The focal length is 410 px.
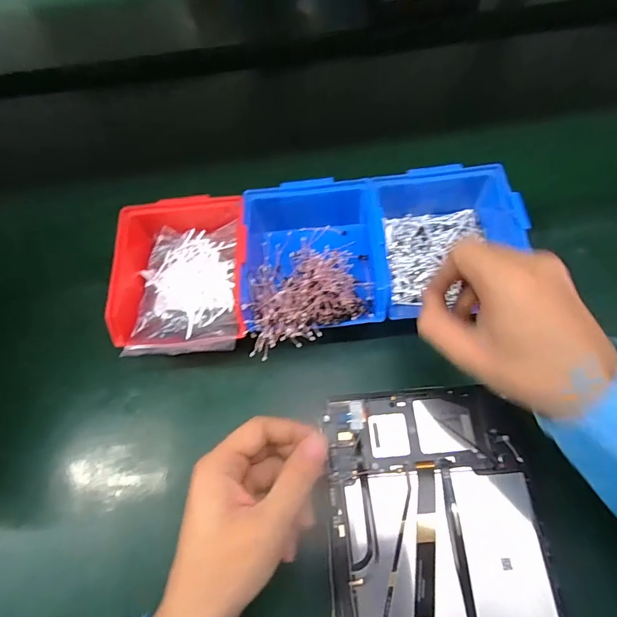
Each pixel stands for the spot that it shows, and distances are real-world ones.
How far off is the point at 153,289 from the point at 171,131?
1.994 ft

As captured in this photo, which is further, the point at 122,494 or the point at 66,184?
the point at 66,184

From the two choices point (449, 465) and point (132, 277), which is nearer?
point (449, 465)

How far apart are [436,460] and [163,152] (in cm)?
81.5

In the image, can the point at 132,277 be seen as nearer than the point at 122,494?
No

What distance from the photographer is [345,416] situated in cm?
33.5

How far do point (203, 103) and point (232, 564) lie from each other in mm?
905

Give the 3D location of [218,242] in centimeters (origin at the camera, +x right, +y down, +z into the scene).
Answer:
(-9.2, -6.8, 41.8)

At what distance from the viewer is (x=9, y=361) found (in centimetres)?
47.3

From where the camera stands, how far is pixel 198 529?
241mm

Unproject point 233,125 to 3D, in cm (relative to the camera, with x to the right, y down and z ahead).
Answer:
(-16.9, -41.2, 91.7)

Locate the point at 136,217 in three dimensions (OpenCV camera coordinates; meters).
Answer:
(-0.166, -0.088, 0.395)

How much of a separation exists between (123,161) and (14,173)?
21.2cm

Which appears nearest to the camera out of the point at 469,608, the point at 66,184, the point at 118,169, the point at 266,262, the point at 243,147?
the point at 469,608

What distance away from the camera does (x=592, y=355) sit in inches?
8.76

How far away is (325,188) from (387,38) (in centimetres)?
67.1

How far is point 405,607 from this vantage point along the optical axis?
28.0 centimetres

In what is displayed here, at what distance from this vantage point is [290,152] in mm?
955

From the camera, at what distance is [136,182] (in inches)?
32.62

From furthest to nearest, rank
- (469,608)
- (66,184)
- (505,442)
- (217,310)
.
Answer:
1. (66,184)
2. (217,310)
3. (505,442)
4. (469,608)

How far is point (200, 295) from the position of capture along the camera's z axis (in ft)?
1.239

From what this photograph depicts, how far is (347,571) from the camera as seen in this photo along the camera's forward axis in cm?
29.2

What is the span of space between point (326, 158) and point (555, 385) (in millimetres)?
856
